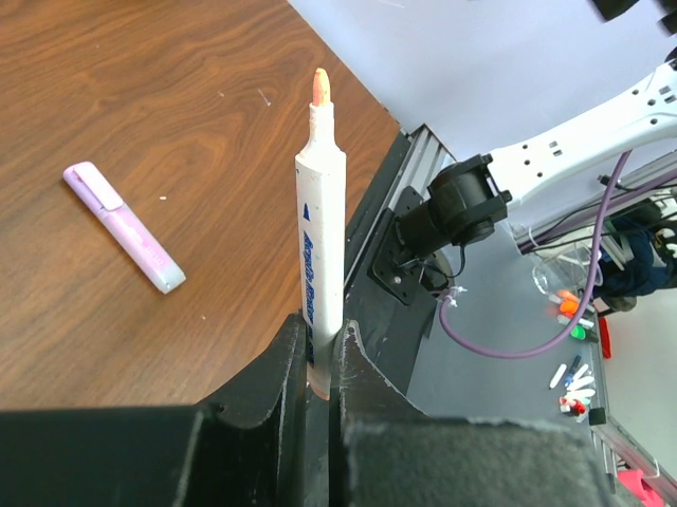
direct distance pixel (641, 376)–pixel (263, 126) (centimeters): 267
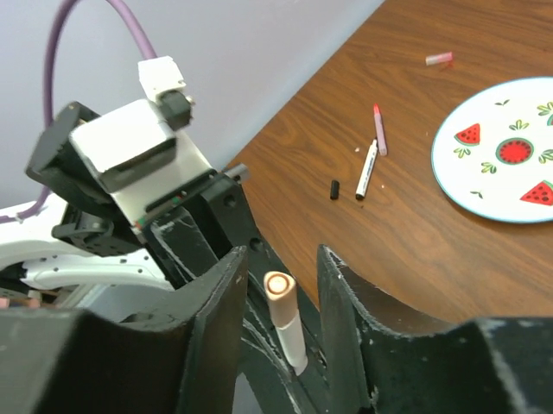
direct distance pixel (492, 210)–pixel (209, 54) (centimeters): 52
